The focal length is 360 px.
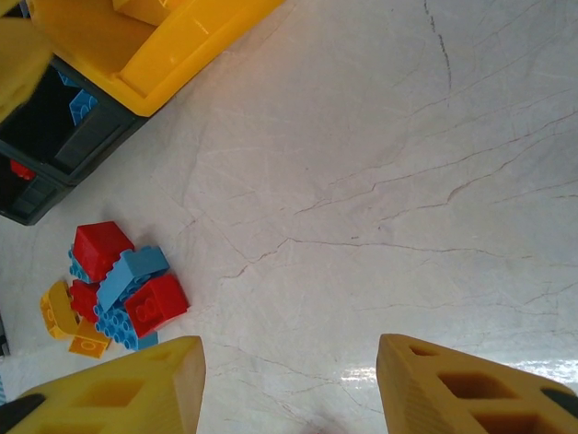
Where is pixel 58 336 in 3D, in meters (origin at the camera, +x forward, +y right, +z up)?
(0.394, -0.256, -0.133)

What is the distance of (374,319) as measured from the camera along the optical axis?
7.30 inches

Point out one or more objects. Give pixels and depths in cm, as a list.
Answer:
- table (408,181): 16.7 cm
- black bin (86,149): 26.4 cm
- yellow bin (187,42): 18.7 cm

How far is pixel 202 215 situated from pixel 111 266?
0.348 feet

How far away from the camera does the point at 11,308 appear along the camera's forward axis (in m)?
0.536

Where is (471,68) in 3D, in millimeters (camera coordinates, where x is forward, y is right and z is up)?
(146, 73, 60)

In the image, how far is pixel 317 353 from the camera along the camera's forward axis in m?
0.210

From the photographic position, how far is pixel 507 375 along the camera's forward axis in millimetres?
68

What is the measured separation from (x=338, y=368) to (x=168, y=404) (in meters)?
0.153

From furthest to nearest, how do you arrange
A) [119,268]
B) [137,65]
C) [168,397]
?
[119,268] → [137,65] → [168,397]

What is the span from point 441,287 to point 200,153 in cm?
17.1

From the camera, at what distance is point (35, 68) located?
0.167 m

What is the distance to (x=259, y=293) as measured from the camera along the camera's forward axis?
231 millimetres

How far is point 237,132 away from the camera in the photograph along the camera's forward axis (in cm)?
22.3

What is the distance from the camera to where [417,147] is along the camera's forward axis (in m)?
0.162

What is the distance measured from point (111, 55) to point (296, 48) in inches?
4.40

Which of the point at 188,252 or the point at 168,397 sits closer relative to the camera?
the point at 168,397

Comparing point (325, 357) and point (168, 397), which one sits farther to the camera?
point (325, 357)
